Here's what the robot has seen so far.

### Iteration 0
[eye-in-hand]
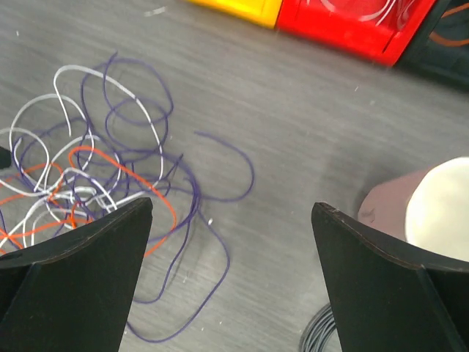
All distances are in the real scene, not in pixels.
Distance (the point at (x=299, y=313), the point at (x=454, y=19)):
34 centimetres
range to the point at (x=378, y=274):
8 centimetres

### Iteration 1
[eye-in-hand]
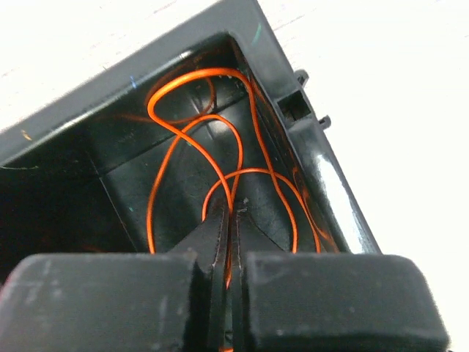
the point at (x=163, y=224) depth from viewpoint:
16 centimetres
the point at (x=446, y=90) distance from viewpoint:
14 centimetres
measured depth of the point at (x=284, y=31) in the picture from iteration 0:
31 centimetres
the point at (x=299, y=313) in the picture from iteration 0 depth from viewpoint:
27 centimetres

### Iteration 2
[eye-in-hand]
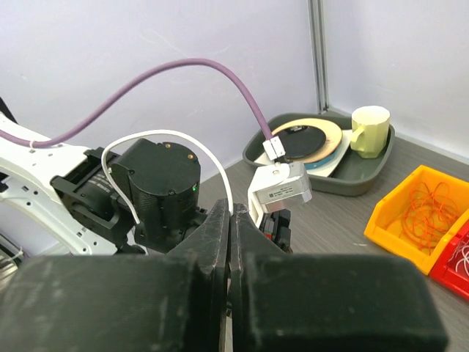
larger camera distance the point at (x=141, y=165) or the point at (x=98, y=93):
The point at (x=98, y=93)
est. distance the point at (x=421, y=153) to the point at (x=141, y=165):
71 centimetres
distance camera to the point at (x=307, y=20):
83 centimetres
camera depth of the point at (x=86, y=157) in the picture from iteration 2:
31 centimetres
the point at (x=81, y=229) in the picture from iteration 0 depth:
10 centimetres
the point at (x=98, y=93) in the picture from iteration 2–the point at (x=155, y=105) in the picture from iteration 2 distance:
14 centimetres
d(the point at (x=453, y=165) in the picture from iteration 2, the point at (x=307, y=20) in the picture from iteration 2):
55 centimetres
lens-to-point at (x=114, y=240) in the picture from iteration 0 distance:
11 centimetres
